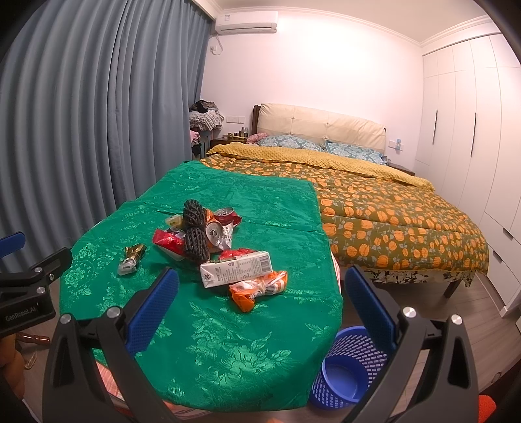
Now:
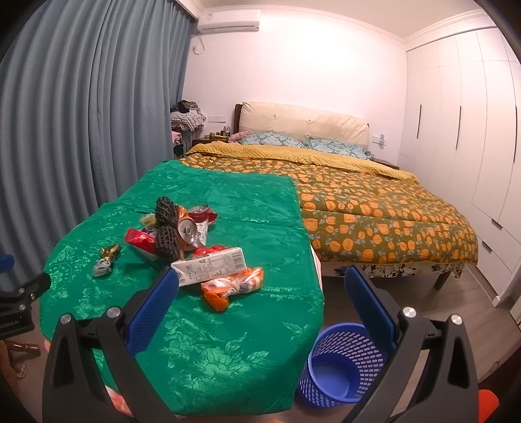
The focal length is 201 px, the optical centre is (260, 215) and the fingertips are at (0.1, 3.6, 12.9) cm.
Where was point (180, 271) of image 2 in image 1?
[209, 273]
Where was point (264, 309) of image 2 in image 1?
[287, 310]
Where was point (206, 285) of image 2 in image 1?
[234, 286]
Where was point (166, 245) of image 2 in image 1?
[196, 247]
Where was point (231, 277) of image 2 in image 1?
[257, 279]
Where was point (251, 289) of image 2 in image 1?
[276, 291]
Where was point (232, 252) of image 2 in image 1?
[260, 255]
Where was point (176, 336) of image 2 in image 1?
[203, 335]
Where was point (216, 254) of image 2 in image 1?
[244, 257]
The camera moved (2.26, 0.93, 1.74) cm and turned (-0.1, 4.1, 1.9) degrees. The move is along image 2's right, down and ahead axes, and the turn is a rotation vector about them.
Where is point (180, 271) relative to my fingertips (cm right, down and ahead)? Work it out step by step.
In image 1: (209, 273)
Lens distortion: too large to triangulate
Depth ≈ 28.4 cm
Right of the camera ≈ -12.4 cm
Down from the camera ≈ 8.8 cm
Offset = (right, down, depth) − fingertips = (-12.4, 8.8, 28.4) − (0.1, 3.6, 12.9) = (-12.5, 5.2, 15.5) cm
Would closing now pinch that exact spot? no
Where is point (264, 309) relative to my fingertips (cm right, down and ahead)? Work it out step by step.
In image 1: (287, 310)
Lens distortion: too large to triangulate
Depth ≈ 28.8 cm
Right of the camera ≈ 0.5 cm
Down from the camera ≈ 14.7 cm
Offset = (right, down, depth) − fingertips = (0.5, 14.7, 28.8) − (0.1, 3.6, 12.9) = (0.4, 11.1, 15.9) cm
Would closing now pinch that exact spot? no
